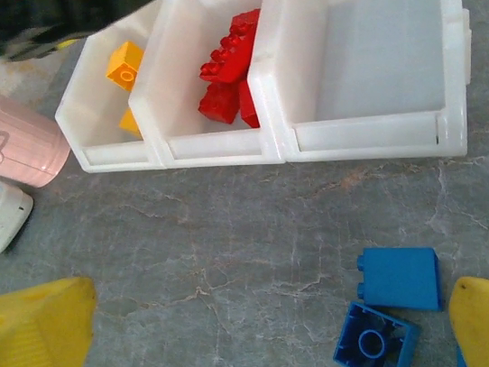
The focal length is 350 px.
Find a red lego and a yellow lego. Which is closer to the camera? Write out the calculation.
Red lego: pixel (219, 104), depth: about 32.7 cm
Yellow lego: pixel (125, 59), depth: about 37.2 cm
Depths: 32.7 < 37.2
Closer: red lego
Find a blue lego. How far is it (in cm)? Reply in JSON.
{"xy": [375, 345], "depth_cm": 18.4}
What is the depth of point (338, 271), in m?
0.241
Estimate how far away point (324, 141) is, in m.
0.241
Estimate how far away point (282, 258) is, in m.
0.264
